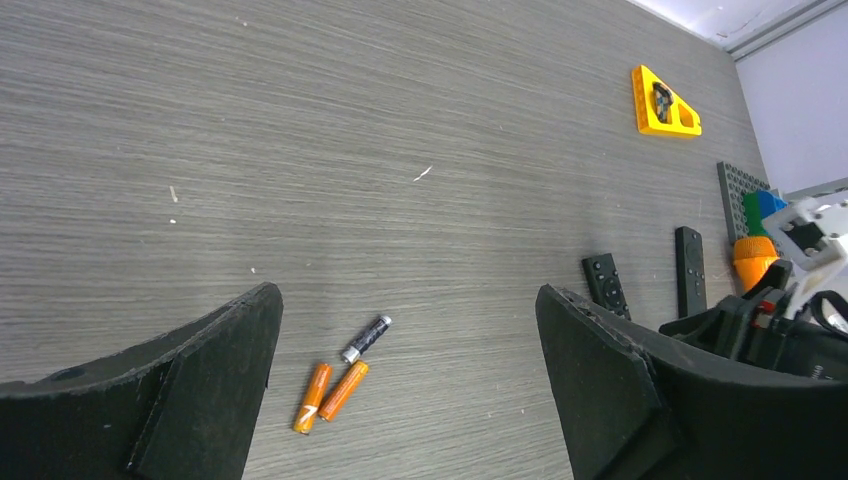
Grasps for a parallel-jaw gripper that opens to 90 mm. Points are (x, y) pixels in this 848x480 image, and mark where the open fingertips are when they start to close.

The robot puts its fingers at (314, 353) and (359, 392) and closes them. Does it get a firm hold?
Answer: Yes

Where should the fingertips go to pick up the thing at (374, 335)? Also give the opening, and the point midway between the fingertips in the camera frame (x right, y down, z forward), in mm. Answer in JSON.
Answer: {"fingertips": [[312, 344], [368, 391]], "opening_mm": 50, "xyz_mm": [-56, 86, 291]}

